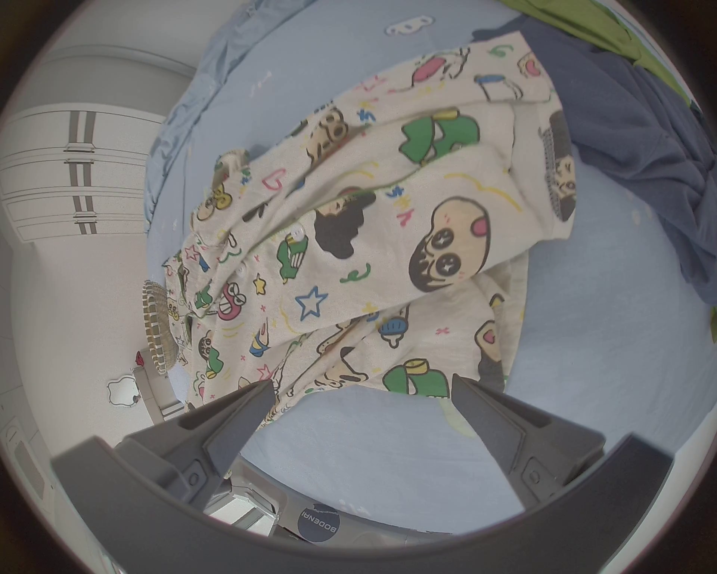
I'd like to know the distance between the surface at <210, 220> and the surface at <372, 175>. Use a full sentence. -> A straight line from the surface at <210, 220> to the surface at <372, 175> would be 15.9 centimeters long.
How far does the camera sit from the surface at <328, 123>? Use a full sentence. -> From where the picture was taken, the surface at <328, 123> is about 11.3 centimeters away.
So how much further back is the surface at <210, 220> than the surface at <372, 175>, then? Use a full sentence. -> The surface at <210, 220> is farther from the camera than the surface at <372, 175> by 3.4 centimeters.
Let me know the depth of the surface at <384, 331>. Use a full sentence. -> The estimated depth of the surface at <384, 331> from the camera is 12.4 centimeters.
